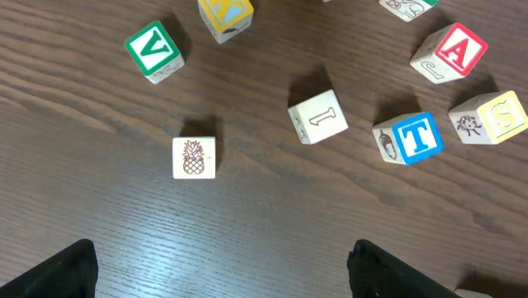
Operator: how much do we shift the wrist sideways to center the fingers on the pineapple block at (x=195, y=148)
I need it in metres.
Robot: 0.017 to the left
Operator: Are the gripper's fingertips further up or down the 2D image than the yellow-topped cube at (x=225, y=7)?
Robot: down
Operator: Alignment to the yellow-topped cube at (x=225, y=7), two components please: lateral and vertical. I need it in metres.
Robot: 0.004 to the right, then 0.064 up
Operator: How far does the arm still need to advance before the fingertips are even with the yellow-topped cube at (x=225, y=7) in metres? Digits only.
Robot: 0.170
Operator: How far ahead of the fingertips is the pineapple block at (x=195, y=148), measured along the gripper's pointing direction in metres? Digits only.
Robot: 0.129
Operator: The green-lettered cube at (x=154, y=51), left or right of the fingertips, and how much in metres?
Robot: 0.045 to the left
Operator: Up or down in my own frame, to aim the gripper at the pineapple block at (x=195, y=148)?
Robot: down
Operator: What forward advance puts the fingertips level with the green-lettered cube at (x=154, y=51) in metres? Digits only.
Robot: 0.157
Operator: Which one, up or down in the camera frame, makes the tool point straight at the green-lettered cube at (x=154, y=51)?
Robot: up
